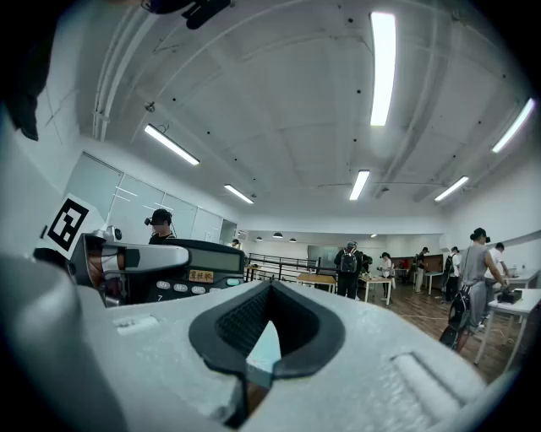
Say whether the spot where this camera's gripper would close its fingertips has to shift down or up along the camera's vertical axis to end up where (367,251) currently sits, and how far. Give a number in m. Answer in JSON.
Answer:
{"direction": "down", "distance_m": 1.912}

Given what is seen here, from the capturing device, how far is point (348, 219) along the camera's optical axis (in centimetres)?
399.1

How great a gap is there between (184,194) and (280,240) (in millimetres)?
5402

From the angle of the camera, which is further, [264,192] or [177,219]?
[264,192]

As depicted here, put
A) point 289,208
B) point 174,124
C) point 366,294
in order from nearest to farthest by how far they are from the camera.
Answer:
1. point 174,124
2. point 366,294
3. point 289,208

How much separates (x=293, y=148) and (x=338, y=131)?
109.4cm

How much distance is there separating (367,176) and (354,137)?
928mm

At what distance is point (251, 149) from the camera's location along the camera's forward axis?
301.1 cm

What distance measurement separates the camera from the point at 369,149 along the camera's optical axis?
88.47 inches

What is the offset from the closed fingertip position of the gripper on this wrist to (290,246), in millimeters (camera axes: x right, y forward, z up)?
(1059, 7167, -1638)

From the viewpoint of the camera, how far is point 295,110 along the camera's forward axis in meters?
1.862

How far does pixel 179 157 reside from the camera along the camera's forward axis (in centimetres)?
292.0

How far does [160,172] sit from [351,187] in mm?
5639

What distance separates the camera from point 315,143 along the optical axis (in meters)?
2.522

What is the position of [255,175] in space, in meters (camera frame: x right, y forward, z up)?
(-0.555, 4.113, 1.436)

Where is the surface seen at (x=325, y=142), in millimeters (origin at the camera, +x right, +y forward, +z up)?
(1180, 2445, 1674)

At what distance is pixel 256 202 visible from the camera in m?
5.584

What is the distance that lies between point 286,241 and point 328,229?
3.573 meters

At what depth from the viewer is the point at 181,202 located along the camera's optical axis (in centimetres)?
310.8

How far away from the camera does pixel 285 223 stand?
4.848 metres

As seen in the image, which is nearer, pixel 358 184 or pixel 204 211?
pixel 358 184

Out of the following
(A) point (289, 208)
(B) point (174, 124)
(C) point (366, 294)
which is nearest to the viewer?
(B) point (174, 124)

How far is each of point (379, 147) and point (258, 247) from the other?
728.0 centimetres

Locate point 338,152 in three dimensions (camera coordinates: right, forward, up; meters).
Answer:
(1.558, 2.608, 1.549)

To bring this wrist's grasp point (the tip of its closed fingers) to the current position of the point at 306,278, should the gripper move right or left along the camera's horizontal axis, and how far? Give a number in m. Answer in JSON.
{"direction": "right", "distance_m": 0.955}

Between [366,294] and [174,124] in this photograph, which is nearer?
[174,124]

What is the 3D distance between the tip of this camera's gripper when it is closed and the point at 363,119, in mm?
2919
